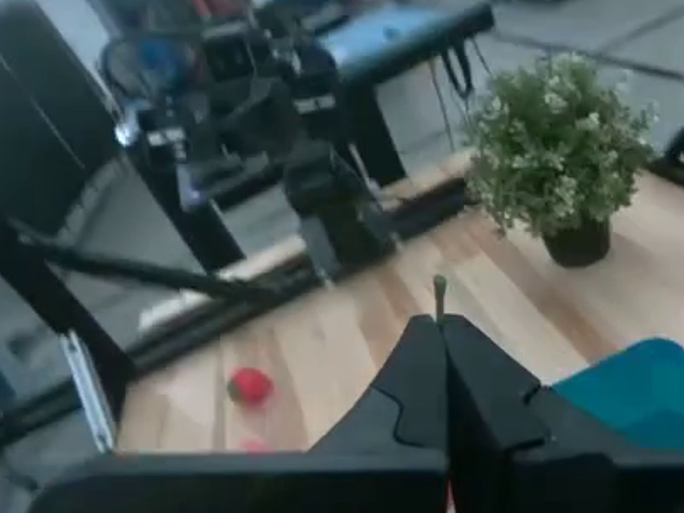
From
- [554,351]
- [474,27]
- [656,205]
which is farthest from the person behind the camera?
[474,27]

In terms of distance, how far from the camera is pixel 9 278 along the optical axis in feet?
2.20

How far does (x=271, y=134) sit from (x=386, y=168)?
24.45 inches

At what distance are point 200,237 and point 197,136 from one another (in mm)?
1304

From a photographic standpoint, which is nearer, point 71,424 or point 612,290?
point 612,290

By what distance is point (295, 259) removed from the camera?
827 millimetres

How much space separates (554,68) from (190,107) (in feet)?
1.08

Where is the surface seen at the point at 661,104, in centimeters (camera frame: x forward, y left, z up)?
(255.7, -157.1, 75.0)

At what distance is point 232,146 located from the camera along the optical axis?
0.50 meters

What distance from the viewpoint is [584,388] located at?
1.291 ft

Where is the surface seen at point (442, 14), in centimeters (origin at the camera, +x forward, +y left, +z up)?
(111.0, -21.0, 50.2)

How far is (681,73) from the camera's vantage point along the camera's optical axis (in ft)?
8.74

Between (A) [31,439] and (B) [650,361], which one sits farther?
(A) [31,439]

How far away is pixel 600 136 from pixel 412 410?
0.46 meters

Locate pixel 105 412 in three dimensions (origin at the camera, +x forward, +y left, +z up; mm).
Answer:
(701, 288, -191)

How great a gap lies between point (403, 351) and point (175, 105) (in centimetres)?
48.1

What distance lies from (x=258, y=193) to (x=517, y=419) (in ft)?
3.48

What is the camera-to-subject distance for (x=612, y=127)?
45.1cm

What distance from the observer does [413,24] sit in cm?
113.1

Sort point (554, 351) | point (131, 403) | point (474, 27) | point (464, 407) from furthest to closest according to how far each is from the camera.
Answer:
1. point (474, 27)
2. point (131, 403)
3. point (554, 351)
4. point (464, 407)

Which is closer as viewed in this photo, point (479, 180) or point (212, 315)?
point (479, 180)

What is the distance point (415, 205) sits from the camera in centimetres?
80.1

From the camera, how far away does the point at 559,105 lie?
451 mm
